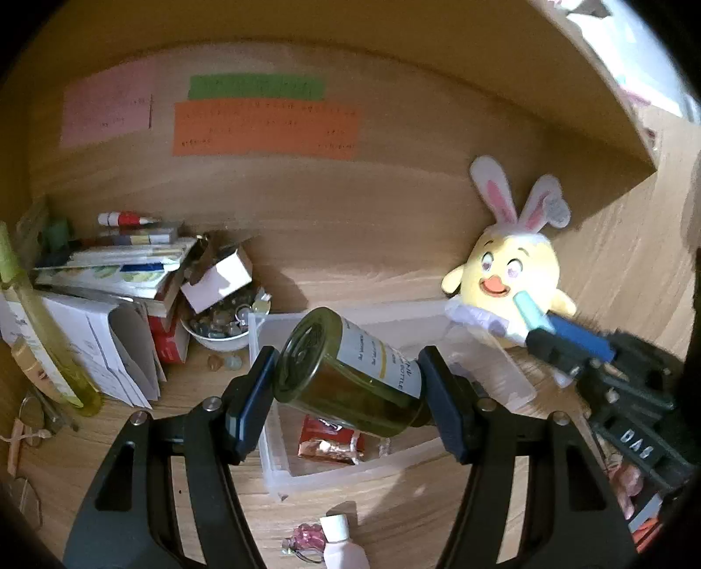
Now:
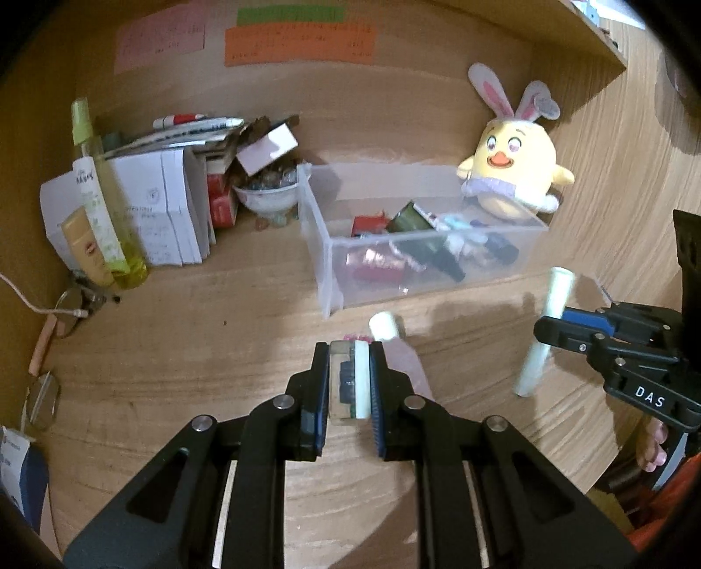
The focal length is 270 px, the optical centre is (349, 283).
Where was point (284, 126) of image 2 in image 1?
[235, 255]
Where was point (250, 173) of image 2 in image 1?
[198, 311]
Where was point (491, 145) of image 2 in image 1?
[486, 265]
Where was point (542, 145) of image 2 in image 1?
[545, 270]
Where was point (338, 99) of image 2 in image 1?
[309, 206]
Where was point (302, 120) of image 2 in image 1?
[264, 232]
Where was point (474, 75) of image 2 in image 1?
[477, 171]
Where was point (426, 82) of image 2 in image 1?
[418, 182]
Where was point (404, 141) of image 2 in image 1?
[385, 254]
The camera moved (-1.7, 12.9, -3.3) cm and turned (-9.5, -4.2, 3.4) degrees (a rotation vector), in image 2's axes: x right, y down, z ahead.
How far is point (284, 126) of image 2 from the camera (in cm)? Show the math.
In image 1: (235, 255)
Lens distortion: too large to triangulate
Estimated depth ≈ 28.0 cm
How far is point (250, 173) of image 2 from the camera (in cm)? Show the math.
In image 1: (198, 311)
Lens distortion: too large to triangulate
Estimated depth ≈ 29.3 cm
